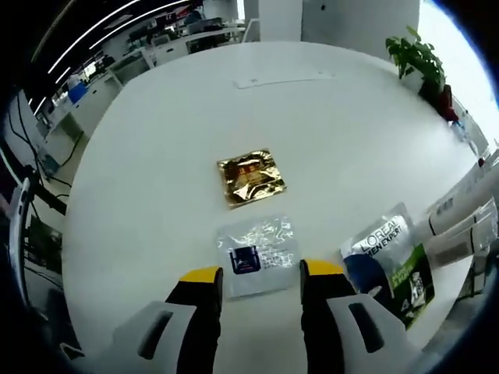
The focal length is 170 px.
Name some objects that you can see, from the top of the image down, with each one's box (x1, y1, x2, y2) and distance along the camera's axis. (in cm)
gold foil packet: [217, 149, 286, 208], 18.0 cm
clear plastic packet: [217, 216, 301, 298], 13.9 cm

